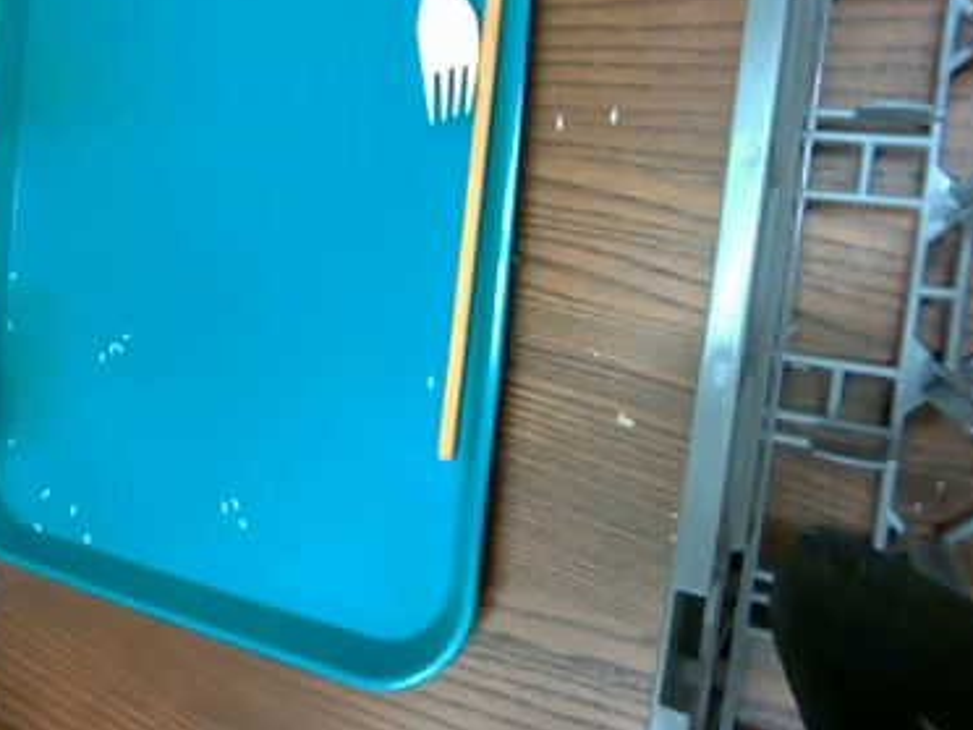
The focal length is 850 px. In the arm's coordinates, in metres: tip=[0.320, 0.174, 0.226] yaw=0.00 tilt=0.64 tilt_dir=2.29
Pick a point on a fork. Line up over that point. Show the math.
Fork: pixel (445, 9)
Spot straight below the gripper: (668, 379)
Error right in the picture ≈ -0.082 m
Error up in the picture ≈ 0.143 m
Picture right, in the arm's axes = (cos(yaw), sin(yaw)) = (cos(0.00), sin(0.00)) = (1.000, 0.000)
Picture up, in the arm's axes = (-sin(yaw), cos(yaw)) = (0.000, 1.000)
Move = error right · picture right + error up · picture up = -0.082 · (1.000, 0.000) + 0.143 · (0.000, 1.000) = (-0.082, 0.143) m
New position = tip + move = (0.320, 0.174) + (-0.082, 0.143) = (0.238, 0.317) m
Distance to move = √((-0.082)² + 0.143²) = 0.165 m
Lined up already (within 0.02 m)? 0.165 ≥ 0.02, so no
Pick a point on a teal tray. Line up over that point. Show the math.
Teal tray: pixel (202, 472)
Spot straight below the gripper: (668, 379)
Error right in the picture ≈ -0.207 m
Error up in the picture ≈ -0.053 m
Picture right, in the arm's axes = (cos(yaw), sin(yaw)) = (cos(0.00), sin(0.00)) = (1.000, 0.000)
Picture up, in the arm's axes = (-sin(yaw), cos(yaw)) = (0.000, 1.000)
Move = error right · picture right + error up · picture up = -0.207 · (1.000, 0.000) + (-0.053) · (0.000, 1.000) = (-0.207, -0.053) m
New position = tip + move = (0.320, 0.174) + (-0.207, -0.053) = (0.113, 0.121) m
Distance to move = √((-0.207)² + (-0.053)²) = 0.214 m
Lined up already (within 0.02 m)? 0.214 ≥ 0.02, so no
